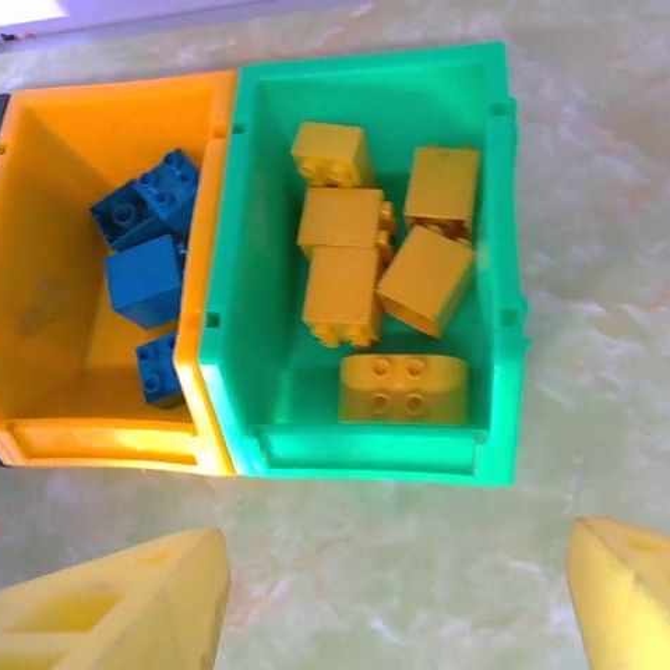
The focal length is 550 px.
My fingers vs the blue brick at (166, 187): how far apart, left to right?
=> Probably 4.6 in to the left.
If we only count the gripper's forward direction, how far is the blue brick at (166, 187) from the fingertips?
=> 8.6 in or so.
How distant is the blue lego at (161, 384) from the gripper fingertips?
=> Looks like 8.2 in.
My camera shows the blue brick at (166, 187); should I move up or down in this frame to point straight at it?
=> In the picture, up.
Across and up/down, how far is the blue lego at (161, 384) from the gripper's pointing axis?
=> The gripper should go 4.4 in to the left and 2.4 in down.
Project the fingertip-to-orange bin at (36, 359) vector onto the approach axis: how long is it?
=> Still 6.7 in.
